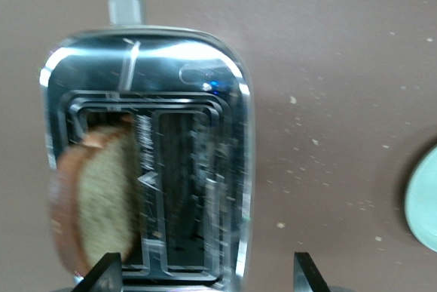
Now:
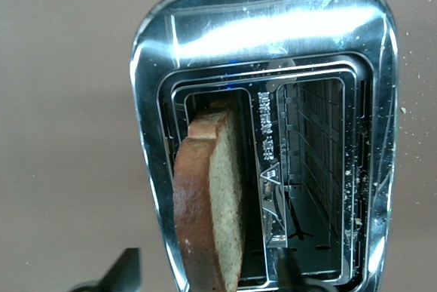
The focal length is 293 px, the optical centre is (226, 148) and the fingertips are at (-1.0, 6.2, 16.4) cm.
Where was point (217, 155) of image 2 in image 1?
[98, 160]
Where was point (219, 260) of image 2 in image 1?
[83, 241]
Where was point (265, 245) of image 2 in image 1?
[142, 239]
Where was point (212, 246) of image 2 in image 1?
[75, 228]
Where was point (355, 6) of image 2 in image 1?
[211, 60]
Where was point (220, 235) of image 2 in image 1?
[89, 222]
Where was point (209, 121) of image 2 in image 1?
[101, 133]
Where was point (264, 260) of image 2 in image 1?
[141, 251]
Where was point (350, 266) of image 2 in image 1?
[216, 265]
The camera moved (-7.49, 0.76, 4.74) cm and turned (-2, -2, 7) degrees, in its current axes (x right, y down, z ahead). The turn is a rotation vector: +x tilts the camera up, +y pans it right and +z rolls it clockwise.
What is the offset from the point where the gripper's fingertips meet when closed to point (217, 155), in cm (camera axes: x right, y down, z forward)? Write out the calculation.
Match in image 1: (98, 160)
Lens distortion: small
Corrected for the turn = (98, 160) rotated by (2, 2, -7) degrees = (112, 164)
Disparity in x = 112 - 217 = -105 px
Pixels from centre = 112 - 226 = -114 px
Depth = (focal length * move right - pixels from centre * move ahead) / disparity = (293 * (-7.49) - (-114) * 4.74) / (-105) = (-2194.57 - (-540.36)) / (-105) = -1654.21 / (-105) = 15.8 cm
Right of the camera = (x - centre x) * depth / focal length = (217 - 226) * 15.8 / 293 = -0.5 cm
Down from the camera = (y - centre y) * depth / focal length = (155 - 148) * 15.8 / 293 = 0.4 cm
Offset = (right, down, depth) - fingertips = (-0.5, 0.4, 15.8) - (-1.0, 6.2, 16.4) = (0.5, -5.8, -0.6) cm
If I closed now, would that point be between the fingertips? no
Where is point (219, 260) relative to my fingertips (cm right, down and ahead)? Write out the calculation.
Match in image 1: (83, 241)
Lens distortion: small
Corrected for the turn = (83, 241) rotated by (2, 2, -7) degrees = (108, 244)
Disparity in x = 108 - 219 = -111 px
Pixels from centre = 108 - 226 = -118 px
Depth = (focal length * move right - pixels from centre * move ahead) / disparity = (293 * (-7.49) - (-118) * 4.74) / (-111) = (-2194.57 - (-559.32)) / (-111) = -1635.25 / (-111) = 14.7 cm
Right of the camera = (x - centre x) * depth / focal length = (219 - 226) * 14.7 / 293 = -0.4 cm
Down from the camera = (y - centre y) * depth / focal length = (260 - 148) * 14.7 / 293 = 5.6 cm
Offset = (right, down, depth) - fingertips = (-0.4, 5.6, 14.7) - (-1.0, 6.2, 16.4) = (0.6, -0.6, -1.7) cm
If I closed now, would that point be between the fingertips? yes
